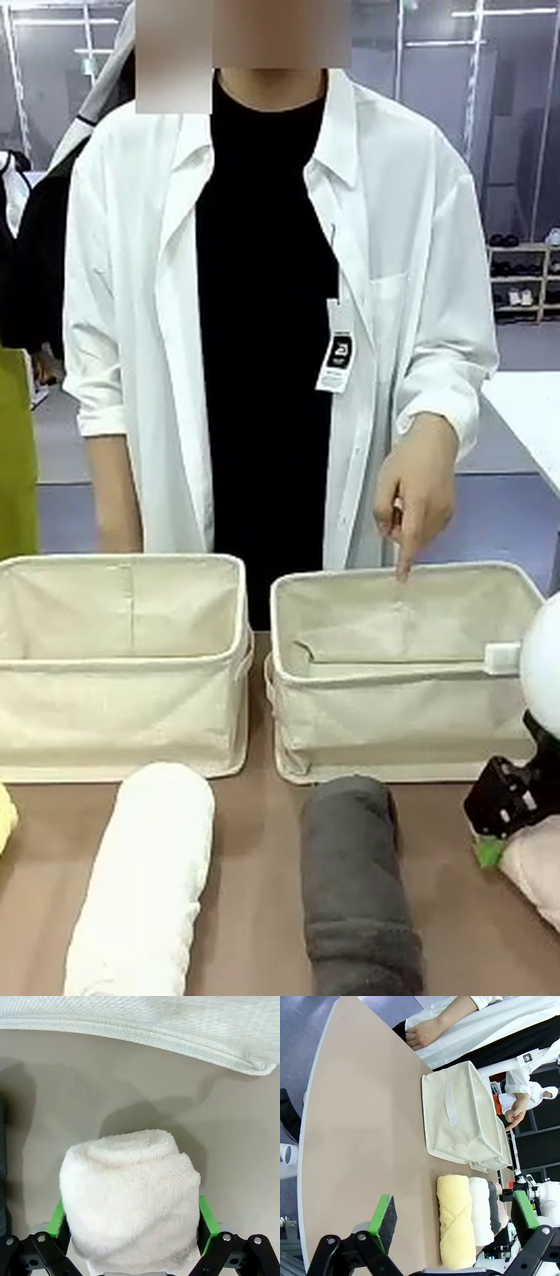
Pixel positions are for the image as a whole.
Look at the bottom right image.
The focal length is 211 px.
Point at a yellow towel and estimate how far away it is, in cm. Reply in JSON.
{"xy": [454, 1241], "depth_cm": 42.3}
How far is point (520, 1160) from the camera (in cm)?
412.1
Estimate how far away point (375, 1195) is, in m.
0.30
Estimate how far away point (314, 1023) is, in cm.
111.3
